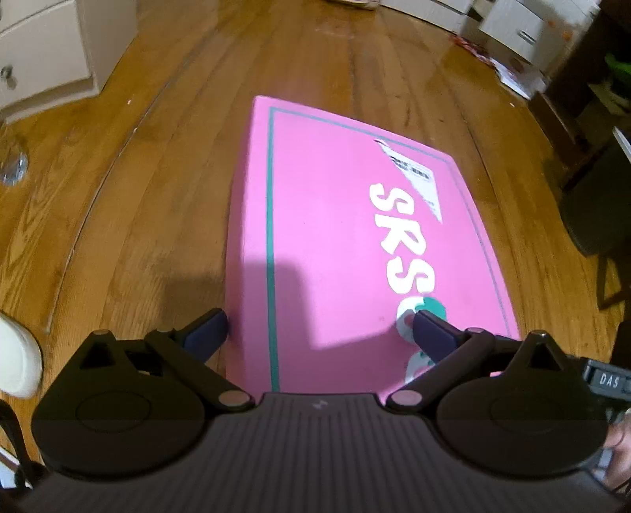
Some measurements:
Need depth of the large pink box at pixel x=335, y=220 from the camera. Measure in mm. Approximately 159 millimetres.
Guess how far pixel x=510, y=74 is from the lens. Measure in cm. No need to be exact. Approximately 88 centimetres.
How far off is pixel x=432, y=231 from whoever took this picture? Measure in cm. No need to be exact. Approximately 20 centimetres.
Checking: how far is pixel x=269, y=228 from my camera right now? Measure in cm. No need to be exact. Approximately 14 centimetres.
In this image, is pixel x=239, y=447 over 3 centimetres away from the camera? Yep.
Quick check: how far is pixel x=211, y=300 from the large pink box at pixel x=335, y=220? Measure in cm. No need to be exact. Approximately 17 centimetres.
